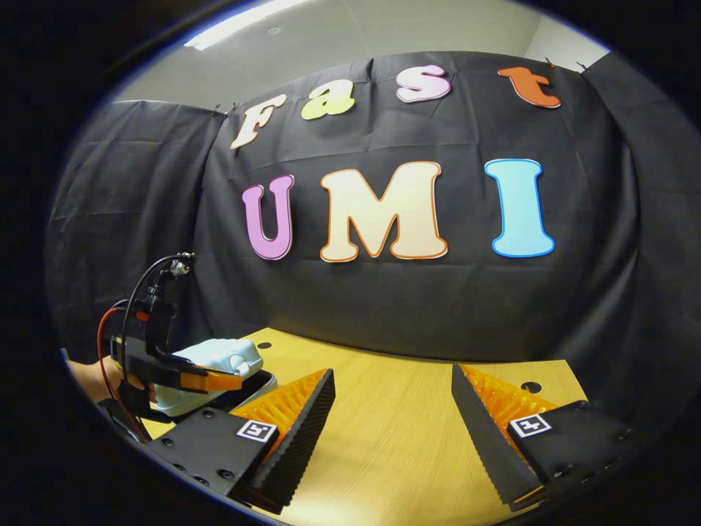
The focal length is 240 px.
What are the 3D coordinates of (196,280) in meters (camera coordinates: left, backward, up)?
(0.825, -1.042, -0.093)

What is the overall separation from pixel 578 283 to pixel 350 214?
2.354 ft

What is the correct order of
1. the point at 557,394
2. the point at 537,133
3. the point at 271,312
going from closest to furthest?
the point at 557,394 → the point at 537,133 → the point at 271,312

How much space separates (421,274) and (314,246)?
1.130ft

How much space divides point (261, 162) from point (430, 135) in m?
0.64

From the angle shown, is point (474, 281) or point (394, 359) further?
point (394, 359)

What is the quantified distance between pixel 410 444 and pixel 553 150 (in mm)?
926

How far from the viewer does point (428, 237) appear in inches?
23.28

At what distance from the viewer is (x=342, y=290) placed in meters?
0.71

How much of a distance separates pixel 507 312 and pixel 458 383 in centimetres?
51.8

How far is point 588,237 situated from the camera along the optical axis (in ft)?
1.29

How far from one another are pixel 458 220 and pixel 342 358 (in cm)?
56.8

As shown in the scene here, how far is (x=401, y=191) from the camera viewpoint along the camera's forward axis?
615mm

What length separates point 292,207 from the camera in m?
0.76

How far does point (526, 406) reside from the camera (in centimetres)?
6.8

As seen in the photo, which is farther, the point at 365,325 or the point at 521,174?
the point at 365,325

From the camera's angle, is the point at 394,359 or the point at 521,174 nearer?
the point at 521,174

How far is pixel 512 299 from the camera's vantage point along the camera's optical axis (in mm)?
500

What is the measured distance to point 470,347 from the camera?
0.56 metres

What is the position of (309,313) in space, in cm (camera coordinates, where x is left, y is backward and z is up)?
(14.5, -77.5, -19.1)

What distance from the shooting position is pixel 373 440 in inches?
12.75

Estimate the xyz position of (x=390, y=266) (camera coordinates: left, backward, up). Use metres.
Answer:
(-0.110, -0.640, -0.010)

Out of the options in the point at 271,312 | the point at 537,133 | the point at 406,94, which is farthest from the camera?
the point at 271,312
